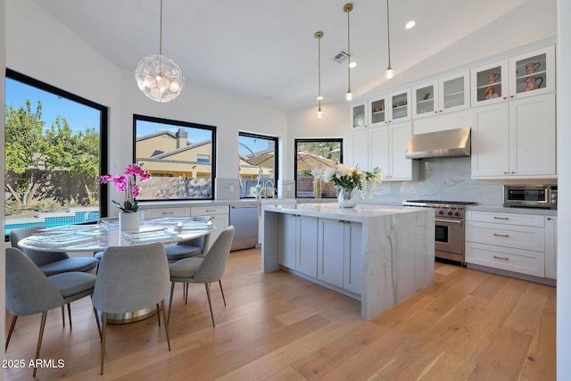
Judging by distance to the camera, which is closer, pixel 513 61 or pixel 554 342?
pixel 554 342

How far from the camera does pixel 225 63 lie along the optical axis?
3.63 metres

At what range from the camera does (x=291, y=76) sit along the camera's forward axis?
411 centimetres

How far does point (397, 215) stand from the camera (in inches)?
93.2

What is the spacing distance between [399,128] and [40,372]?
4.87 m

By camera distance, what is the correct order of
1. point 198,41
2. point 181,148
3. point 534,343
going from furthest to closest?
point 181,148
point 198,41
point 534,343

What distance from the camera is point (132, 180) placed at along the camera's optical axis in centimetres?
233

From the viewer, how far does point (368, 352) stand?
168cm

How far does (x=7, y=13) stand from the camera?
212 centimetres

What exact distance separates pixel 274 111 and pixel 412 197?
3.19 m

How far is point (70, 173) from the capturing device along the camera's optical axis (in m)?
2.99

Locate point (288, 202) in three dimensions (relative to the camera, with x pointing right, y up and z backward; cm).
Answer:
(6, -22, -479)

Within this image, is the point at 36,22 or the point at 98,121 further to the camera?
the point at 98,121

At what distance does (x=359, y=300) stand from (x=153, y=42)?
3.73 metres

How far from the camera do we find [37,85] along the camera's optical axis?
251cm

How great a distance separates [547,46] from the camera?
2.86 meters

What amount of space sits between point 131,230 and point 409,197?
426 cm

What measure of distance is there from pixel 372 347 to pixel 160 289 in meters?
1.49

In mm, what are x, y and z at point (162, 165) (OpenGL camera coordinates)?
(-2049, 417, -4207)

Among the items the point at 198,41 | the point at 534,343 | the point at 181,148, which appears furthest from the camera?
the point at 181,148

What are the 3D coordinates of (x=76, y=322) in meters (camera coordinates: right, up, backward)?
(-1.70, -1.07, -2.05)

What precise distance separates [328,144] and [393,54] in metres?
2.00

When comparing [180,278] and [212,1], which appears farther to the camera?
[212,1]
